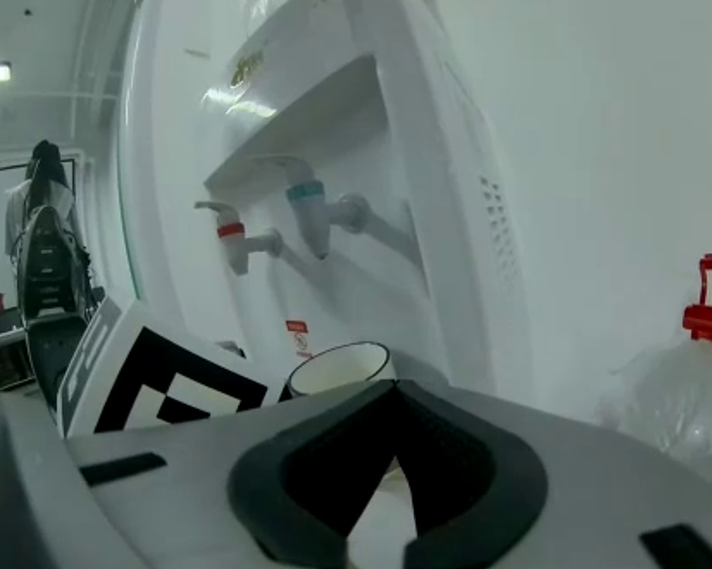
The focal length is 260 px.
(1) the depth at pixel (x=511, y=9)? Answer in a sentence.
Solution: The picture puts pixel (x=511, y=9) at a depth of 21.7 cm.
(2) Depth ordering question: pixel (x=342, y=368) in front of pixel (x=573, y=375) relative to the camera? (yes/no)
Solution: yes
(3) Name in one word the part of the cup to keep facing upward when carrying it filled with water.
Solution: Rim
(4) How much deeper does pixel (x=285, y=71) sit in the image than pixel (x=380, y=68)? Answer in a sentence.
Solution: Pixel (x=285, y=71) is farther from the camera than pixel (x=380, y=68) by 3.6 cm.
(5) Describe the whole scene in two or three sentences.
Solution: A gripper faces a white water dispenser with two taps, one ringed in red and one in blue. A white cup with a dark rim sits below the taps, next to a white block with a black-and-white square pattern. A dark chair stands in the background on the left, and a red object and clear plastic are at the right edge.
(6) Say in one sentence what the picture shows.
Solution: The picture shows a close view of a water dispenser with a dark-rimmed cup near its taps, seen from above a gripper.
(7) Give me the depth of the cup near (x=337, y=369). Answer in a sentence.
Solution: From the lens, the cup near (x=337, y=369) is about 21.5 cm away.
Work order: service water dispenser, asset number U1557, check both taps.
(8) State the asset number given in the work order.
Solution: The asset number is U1557.
